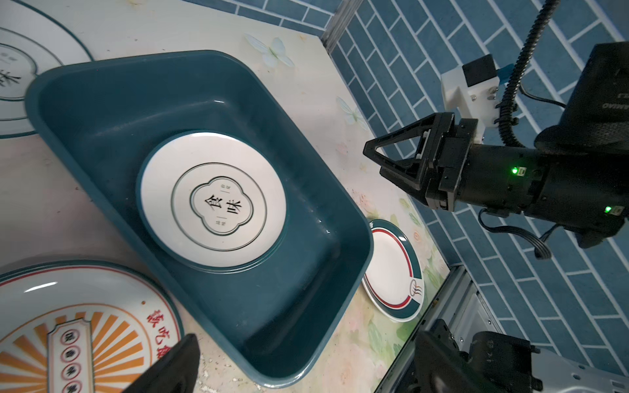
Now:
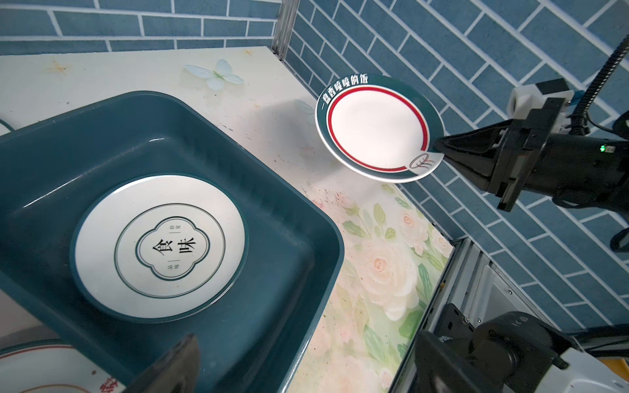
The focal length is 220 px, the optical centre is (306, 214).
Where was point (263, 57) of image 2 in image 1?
[314, 46]
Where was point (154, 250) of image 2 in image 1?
[206, 203]
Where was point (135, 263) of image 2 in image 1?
[188, 211]
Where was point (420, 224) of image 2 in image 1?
[426, 243]
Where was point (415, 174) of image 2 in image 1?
moved
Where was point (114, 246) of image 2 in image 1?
[172, 189]
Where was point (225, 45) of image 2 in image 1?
[281, 24]
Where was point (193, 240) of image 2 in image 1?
[239, 203]
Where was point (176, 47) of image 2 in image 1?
[237, 13]
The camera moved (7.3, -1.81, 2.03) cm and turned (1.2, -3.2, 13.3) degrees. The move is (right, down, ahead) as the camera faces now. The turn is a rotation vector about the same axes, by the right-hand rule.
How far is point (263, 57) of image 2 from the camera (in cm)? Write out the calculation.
In image 1: (314, 46)
Lens distortion: small, but non-square pixels can throw off triangulation
Depth by eye ~ 59.1 cm
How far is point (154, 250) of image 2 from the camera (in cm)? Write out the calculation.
In image 1: (206, 203)
Lens distortion: small
Corrected for the turn = (206, 203) rotated by (-1.2, 3.2, -13.3) degrees = (221, 229)
Shift in x = 221 - 154 = 67 px
Pixels from centre = 221 - 306 = -85 px
Depth = (focal length * move right - pixels from centre * move ahead) / shift = (220 * 7.3 - (-85) * 2.03) / 67 = (1606 - (-172.55)) / 67 = 1778.55 / 67 = 26.5 cm
